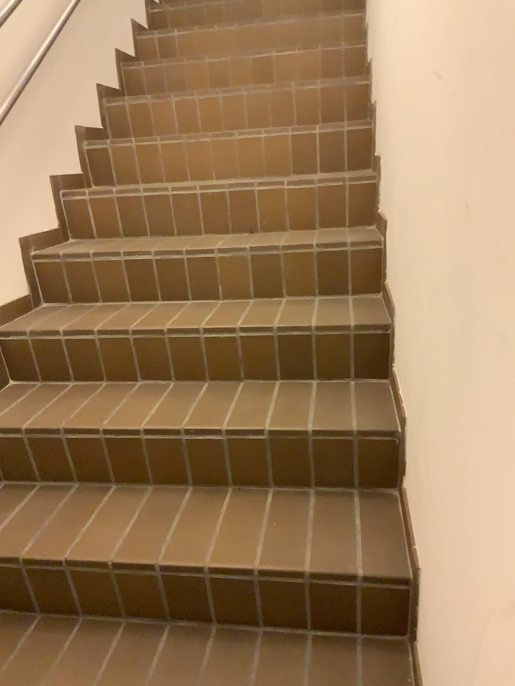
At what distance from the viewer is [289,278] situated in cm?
183

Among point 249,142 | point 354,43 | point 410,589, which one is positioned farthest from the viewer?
point 354,43

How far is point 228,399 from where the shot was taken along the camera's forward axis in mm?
1567

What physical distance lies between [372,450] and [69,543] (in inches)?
29.0

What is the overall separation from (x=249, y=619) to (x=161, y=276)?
108 cm

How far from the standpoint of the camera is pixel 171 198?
2.11 metres

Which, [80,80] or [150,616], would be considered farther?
[80,80]

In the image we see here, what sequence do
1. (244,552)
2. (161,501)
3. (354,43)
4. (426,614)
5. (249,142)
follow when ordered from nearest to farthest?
(426,614)
(244,552)
(161,501)
(249,142)
(354,43)

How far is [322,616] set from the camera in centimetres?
123

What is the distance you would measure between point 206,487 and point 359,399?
462 mm

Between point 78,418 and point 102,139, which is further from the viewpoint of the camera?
point 102,139

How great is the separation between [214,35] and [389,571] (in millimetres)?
2902

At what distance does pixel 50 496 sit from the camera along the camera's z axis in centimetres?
149

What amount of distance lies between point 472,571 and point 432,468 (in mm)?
279

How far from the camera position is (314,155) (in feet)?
7.26

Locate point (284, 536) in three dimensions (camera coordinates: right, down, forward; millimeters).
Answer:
(63, 449, 1275)

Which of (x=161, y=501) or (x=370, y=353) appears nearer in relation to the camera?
(x=161, y=501)

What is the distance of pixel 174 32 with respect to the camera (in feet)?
10.3

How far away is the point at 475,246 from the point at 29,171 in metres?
1.74

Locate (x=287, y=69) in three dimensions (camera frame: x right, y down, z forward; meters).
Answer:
(0.15, -1.27, 2.73)

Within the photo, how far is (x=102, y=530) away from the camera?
52.4 inches

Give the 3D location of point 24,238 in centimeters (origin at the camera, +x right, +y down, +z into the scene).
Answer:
(-78, -32, 190)

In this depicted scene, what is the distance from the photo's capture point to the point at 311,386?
161 cm
